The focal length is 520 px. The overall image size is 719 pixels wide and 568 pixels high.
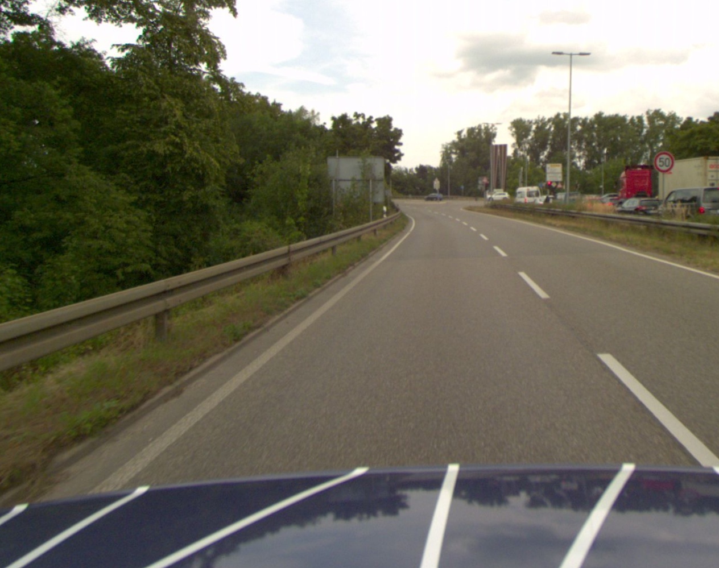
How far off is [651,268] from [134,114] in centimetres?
1848

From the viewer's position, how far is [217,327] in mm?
6819

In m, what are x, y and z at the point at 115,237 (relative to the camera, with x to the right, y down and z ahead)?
(-8.41, -1.80, 20.32)

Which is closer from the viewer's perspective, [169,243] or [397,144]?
[169,243]

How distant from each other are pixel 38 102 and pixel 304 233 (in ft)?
34.3

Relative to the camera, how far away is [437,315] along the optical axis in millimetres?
7653

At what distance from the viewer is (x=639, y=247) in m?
13.8

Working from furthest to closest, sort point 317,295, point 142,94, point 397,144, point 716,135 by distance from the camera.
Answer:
1. point 716,135
2. point 397,144
3. point 142,94
4. point 317,295

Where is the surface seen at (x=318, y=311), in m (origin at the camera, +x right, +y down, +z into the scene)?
(-0.56, 0.39, 8.56)

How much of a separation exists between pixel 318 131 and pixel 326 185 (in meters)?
37.8

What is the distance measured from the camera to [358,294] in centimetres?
977

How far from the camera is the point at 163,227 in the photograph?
2064 centimetres

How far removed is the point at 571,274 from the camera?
1045cm

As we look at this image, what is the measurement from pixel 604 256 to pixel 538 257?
1806 millimetres

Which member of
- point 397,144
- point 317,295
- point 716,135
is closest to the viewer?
point 317,295

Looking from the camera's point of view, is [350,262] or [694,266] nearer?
[694,266]

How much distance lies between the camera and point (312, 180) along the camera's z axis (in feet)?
77.6

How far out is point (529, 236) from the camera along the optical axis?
66.8 ft

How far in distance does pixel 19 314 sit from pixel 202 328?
7.77 metres

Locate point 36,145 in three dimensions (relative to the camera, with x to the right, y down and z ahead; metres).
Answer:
(-9.25, -4.20, 16.74)

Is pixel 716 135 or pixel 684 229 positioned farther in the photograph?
pixel 716 135

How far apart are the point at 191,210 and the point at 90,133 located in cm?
808

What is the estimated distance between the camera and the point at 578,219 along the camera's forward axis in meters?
25.7
